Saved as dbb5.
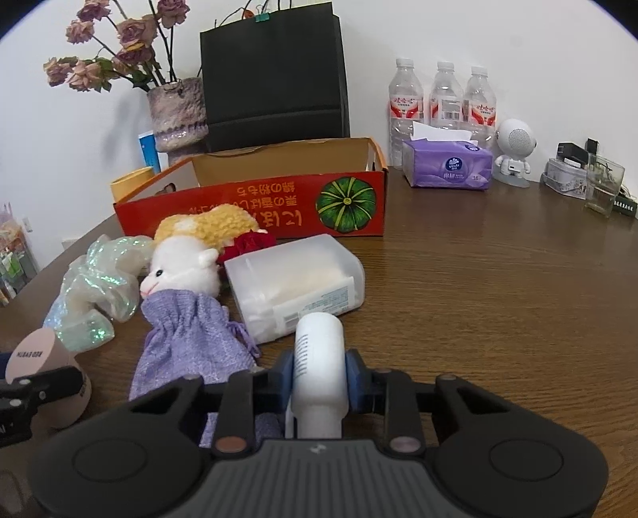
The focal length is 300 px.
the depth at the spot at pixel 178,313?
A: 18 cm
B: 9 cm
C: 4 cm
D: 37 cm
A
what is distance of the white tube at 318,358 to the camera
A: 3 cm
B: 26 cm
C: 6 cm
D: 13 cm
D
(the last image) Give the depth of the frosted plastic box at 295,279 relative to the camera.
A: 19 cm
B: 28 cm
A
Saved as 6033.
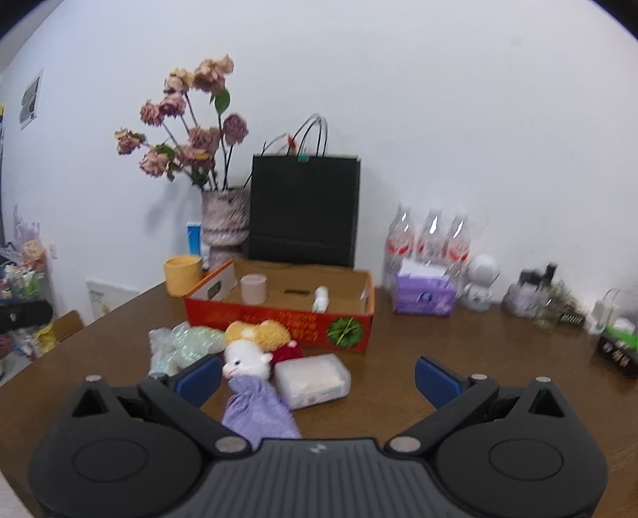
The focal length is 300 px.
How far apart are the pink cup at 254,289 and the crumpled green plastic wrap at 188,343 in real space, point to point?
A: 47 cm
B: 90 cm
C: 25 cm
C
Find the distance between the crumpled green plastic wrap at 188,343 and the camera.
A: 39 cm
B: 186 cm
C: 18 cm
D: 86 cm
A
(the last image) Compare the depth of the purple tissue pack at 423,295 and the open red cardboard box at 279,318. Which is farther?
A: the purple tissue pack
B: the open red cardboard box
A
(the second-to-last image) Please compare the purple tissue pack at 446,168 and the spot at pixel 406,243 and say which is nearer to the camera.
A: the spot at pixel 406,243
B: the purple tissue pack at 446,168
A
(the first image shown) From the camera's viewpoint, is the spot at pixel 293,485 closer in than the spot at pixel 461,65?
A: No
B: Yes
B
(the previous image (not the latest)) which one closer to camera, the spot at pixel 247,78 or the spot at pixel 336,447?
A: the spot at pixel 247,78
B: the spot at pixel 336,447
B
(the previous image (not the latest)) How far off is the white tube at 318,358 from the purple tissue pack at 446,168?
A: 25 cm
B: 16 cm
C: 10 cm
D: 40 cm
D
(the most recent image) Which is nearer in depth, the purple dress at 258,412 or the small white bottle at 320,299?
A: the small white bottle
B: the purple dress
B
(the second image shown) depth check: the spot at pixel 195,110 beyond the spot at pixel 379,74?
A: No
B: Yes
B
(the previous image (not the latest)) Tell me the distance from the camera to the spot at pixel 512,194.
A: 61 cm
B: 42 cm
B
